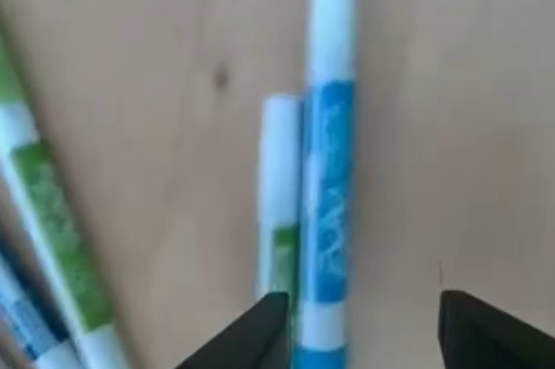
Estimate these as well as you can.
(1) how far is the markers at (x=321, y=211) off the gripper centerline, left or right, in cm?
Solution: left: 0.8 cm
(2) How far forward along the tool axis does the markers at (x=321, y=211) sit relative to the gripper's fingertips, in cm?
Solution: around 0.9 cm
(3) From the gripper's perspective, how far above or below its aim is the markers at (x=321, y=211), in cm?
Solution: up: 1.8 cm
